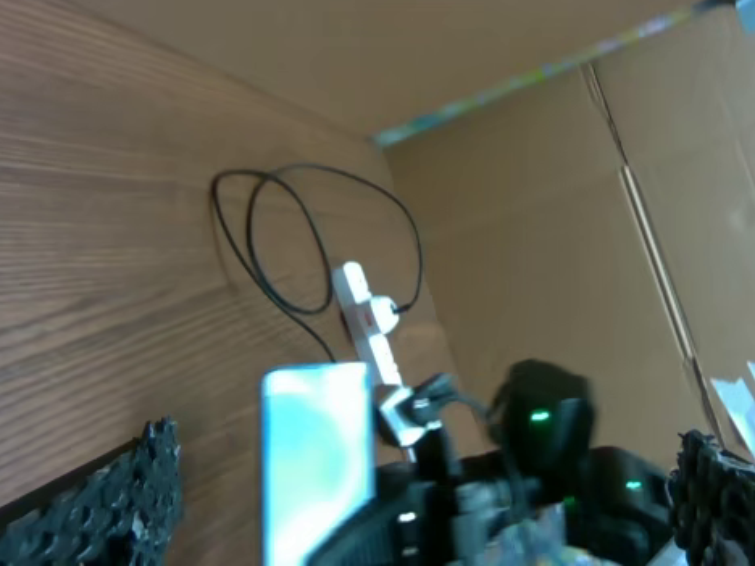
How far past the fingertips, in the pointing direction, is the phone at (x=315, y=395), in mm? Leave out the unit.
194
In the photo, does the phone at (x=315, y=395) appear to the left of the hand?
Yes
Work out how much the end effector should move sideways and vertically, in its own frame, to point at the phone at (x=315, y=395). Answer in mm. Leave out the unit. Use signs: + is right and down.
-75, 141
